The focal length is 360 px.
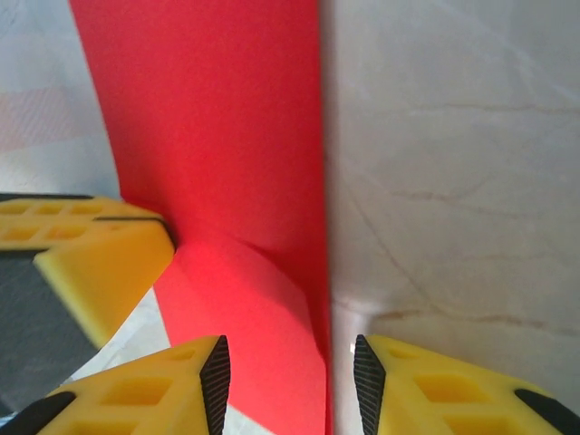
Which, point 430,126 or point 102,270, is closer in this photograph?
point 430,126

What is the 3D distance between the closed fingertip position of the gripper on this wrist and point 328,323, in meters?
0.014

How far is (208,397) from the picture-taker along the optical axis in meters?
0.075

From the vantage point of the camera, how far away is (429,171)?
67 mm

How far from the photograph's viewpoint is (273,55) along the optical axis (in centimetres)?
7.7

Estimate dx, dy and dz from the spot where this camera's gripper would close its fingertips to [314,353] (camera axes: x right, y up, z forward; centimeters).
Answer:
(0.7, -0.6, 1.6)

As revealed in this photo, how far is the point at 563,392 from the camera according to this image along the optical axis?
0.224 feet

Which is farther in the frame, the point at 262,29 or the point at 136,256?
the point at 136,256

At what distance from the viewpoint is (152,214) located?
0.129 m

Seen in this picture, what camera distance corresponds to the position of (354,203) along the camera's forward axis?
7.9cm

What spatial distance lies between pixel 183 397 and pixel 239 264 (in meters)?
0.054

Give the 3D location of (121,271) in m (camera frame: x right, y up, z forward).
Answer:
(-0.051, -0.016, 0.110)

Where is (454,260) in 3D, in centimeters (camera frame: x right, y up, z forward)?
(3.4, -0.8, 7.1)

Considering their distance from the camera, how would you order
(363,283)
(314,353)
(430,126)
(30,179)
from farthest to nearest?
(30,179), (314,353), (363,283), (430,126)

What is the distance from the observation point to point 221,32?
0.082m

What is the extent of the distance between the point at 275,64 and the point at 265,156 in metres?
0.022

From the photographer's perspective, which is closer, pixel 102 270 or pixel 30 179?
pixel 102 270

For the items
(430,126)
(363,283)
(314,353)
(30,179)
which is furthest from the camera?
(30,179)

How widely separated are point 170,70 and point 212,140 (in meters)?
0.022

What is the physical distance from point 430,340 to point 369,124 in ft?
0.167

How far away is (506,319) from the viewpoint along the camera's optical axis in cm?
6.9

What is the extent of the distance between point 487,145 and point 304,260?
0.051 m

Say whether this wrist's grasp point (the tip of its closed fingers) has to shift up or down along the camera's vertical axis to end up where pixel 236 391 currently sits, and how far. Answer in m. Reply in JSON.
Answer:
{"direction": "down", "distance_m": 0.039}

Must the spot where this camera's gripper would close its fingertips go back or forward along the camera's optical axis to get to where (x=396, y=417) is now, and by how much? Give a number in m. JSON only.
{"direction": "back", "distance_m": 0.033}

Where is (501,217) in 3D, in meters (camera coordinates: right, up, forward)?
(0.038, 0.000, 0.062)

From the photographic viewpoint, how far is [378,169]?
0.238 feet

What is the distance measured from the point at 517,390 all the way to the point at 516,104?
4.8cm
